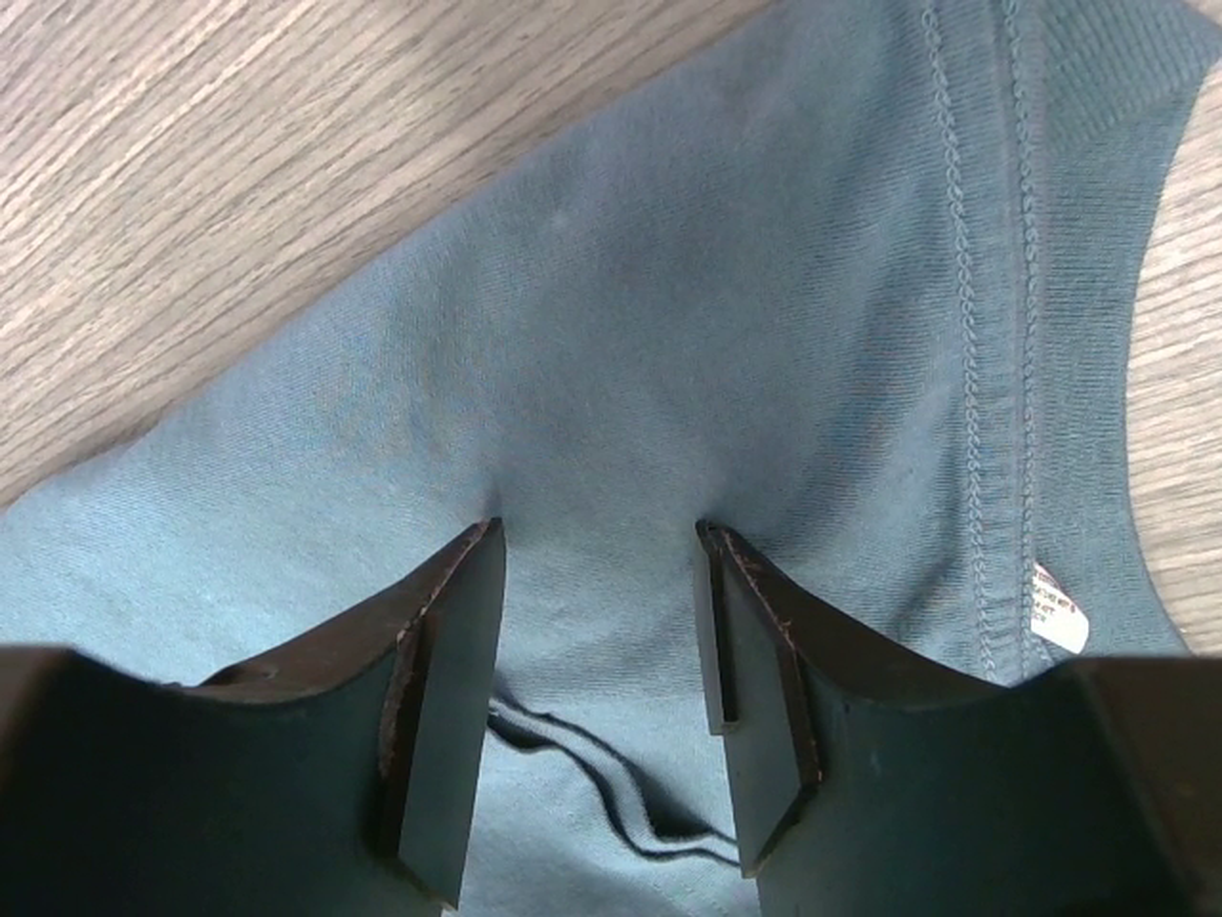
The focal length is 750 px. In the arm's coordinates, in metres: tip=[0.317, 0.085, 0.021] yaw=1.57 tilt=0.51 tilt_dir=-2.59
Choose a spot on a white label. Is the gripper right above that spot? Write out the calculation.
White label: pixel (1058, 619)
Going straight down, the gripper lands at: (613, 524)
Error right in the image ~ 0.087 m
Error up in the image ~ -0.006 m
Image right, in the arm's axes = (cos(yaw), sin(yaw)) = (cos(1.57), sin(1.57)) = (0.001, 1.000)
Image up, in the arm's axes = (-sin(yaw), cos(yaw)) = (-1.000, 0.001)
Move = error right * image right + error up * image up = 0.087 * (0.001, 1.000) + (-0.006) * (-1.000, 0.001) = (0.006, 0.087) m
Target = tip + move = (0.317, 0.085) + (0.006, 0.087) = (0.323, 0.172) m
Length of the move = sqrt(0.006**2 + 0.087**2) = 0.087 m
Lined up (within 0.02 m)? 0.087 >= 0.02, so no
